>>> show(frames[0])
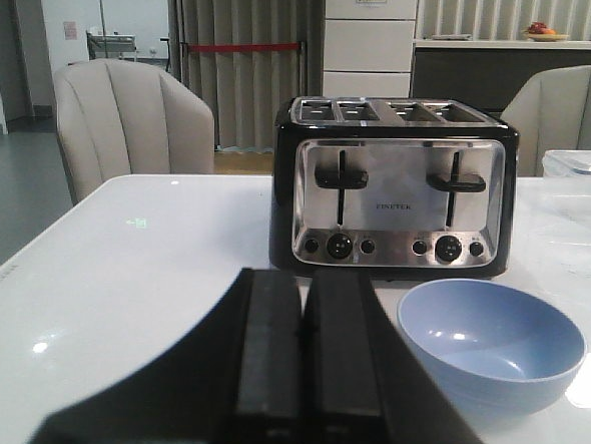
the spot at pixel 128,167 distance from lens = 156.8 cm
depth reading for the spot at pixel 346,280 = 11.3 cm
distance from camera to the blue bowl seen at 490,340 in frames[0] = 42.5 cm
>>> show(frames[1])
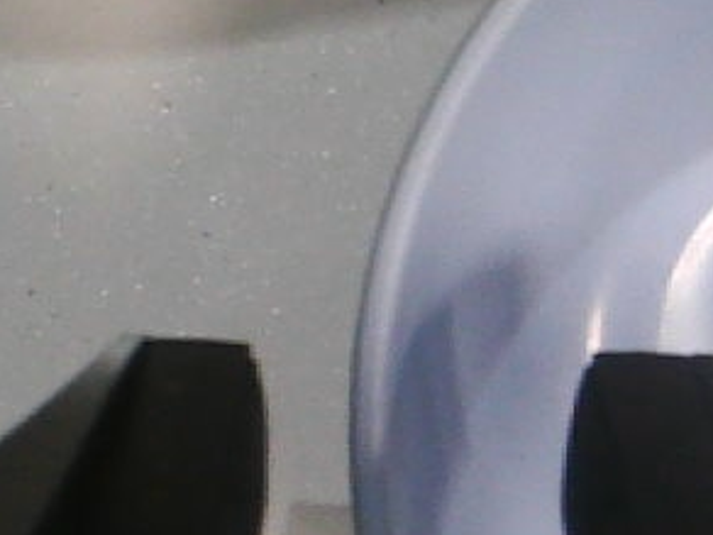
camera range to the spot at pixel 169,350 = 11.4 cm
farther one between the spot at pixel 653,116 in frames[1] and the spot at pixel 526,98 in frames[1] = the spot at pixel 653,116 in frames[1]
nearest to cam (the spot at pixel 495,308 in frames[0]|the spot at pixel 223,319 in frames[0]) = the spot at pixel 223,319 in frames[0]
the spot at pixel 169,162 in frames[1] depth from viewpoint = 16.9 cm
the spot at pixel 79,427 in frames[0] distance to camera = 6.4 cm
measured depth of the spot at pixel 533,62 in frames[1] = 12.3 cm
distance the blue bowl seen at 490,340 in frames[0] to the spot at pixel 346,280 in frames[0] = 36.0 cm
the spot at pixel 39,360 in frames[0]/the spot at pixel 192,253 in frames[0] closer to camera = the spot at pixel 39,360 in frames[0]
